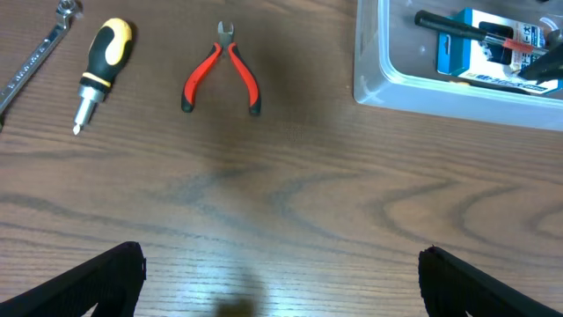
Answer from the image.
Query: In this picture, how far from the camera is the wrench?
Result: Approximately 28.8 cm.
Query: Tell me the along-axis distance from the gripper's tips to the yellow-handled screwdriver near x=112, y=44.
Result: Approximately 22.1 cm.
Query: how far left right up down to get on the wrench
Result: Left: 22.4 cm; up: 7.4 cm.
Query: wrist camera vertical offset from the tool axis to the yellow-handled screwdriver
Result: Up: 5.1 cm.
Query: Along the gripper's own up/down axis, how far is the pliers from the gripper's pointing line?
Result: Up: 4.7 cm.
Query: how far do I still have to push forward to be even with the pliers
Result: Approximately 26.6 cm.
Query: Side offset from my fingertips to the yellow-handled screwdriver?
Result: Left: 16.4 cm.
